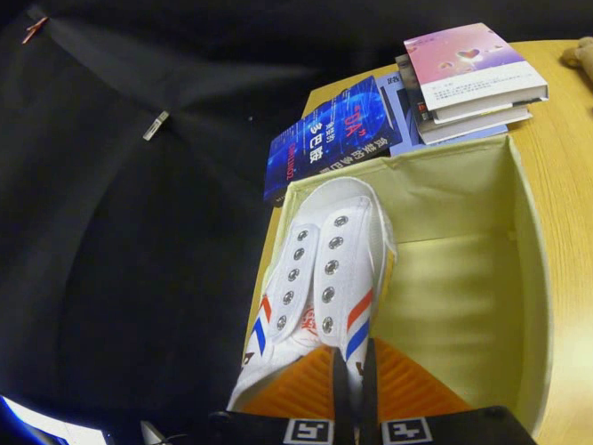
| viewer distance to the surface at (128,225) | 68.4 cm |
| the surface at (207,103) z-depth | 79.3 cm |
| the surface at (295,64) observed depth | 65.8 cm |
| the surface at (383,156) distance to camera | 39.7 cm |
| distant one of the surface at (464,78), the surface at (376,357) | the surface at (464,78) |
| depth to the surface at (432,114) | 31.4 cm |
